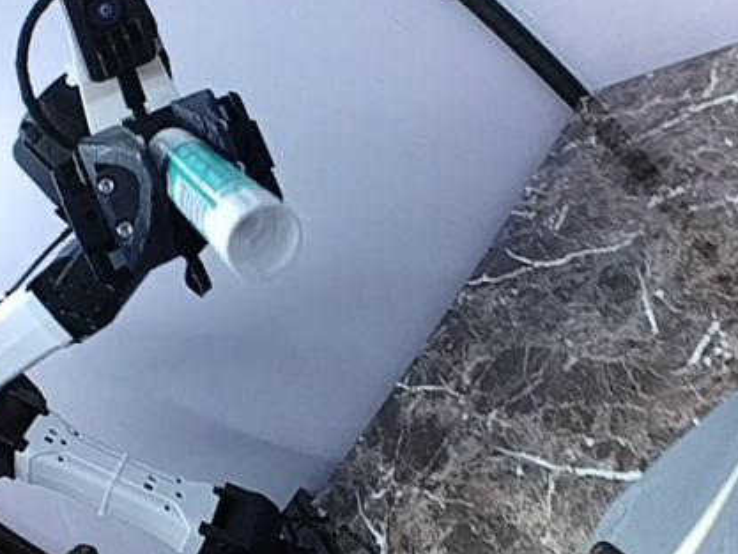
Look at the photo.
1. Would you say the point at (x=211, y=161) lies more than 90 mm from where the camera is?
Yep
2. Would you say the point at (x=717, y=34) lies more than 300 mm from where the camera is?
Yep
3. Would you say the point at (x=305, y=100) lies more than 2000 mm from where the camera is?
Nope
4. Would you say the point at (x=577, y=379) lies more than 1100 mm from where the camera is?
Nope
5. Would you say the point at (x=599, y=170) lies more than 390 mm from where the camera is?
Yep
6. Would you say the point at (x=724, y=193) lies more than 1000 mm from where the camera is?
Nope
